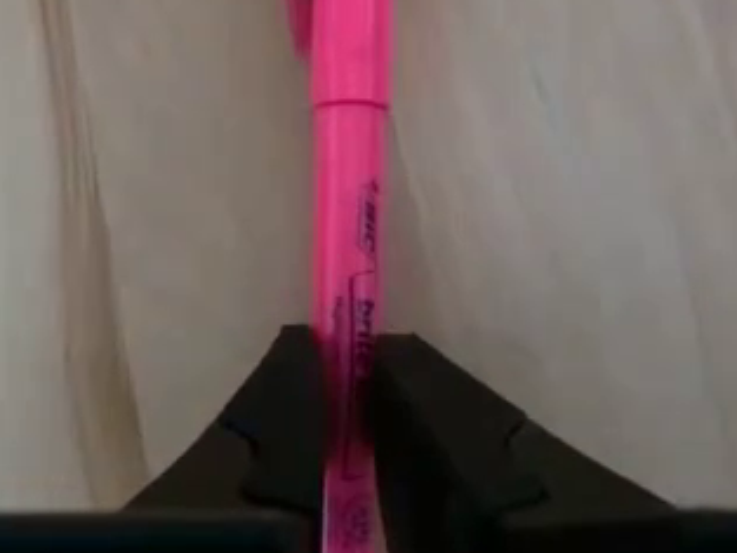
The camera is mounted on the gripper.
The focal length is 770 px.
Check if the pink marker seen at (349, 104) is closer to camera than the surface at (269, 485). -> Nope.
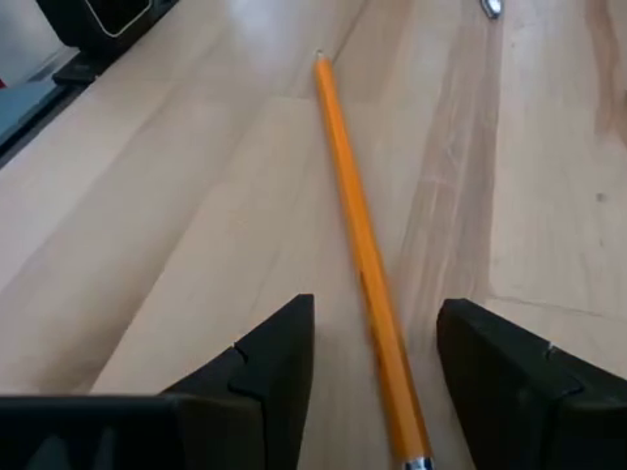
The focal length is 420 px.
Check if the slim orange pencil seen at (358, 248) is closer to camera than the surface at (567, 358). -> Nope.
